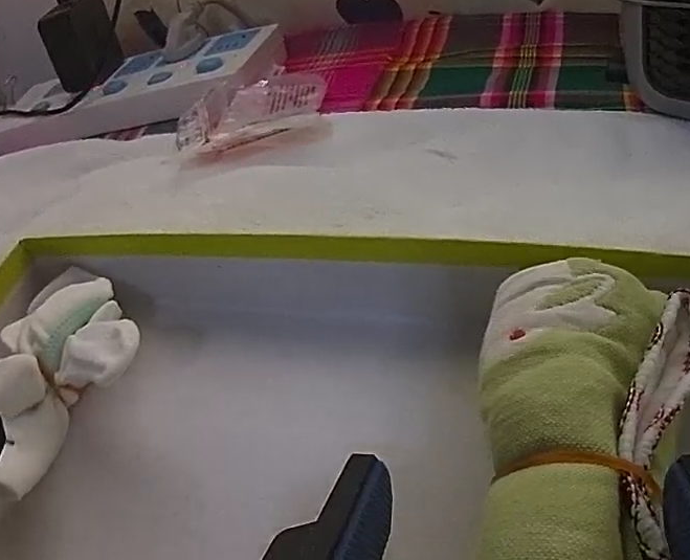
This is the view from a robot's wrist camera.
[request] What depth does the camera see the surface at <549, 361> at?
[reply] Around 5.2 in.
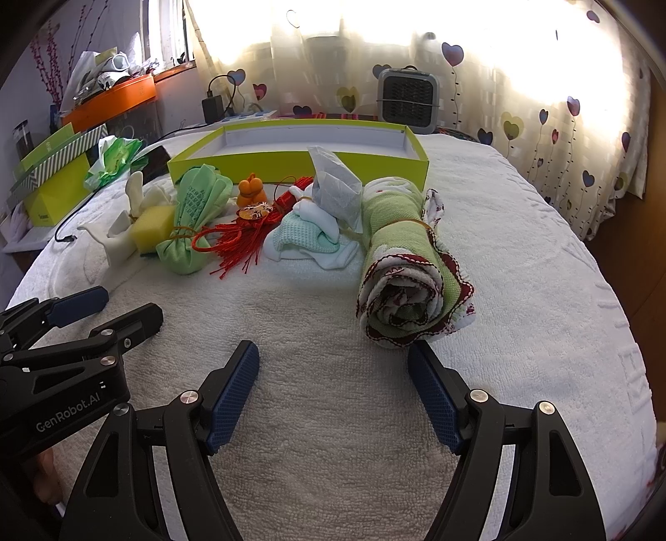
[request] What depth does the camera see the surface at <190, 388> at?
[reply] Around 4.1 in.
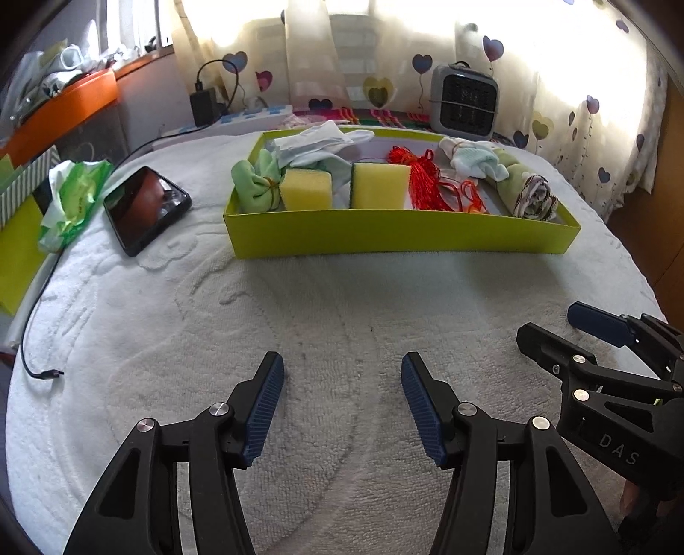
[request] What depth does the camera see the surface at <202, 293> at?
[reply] Around 5.8 in.
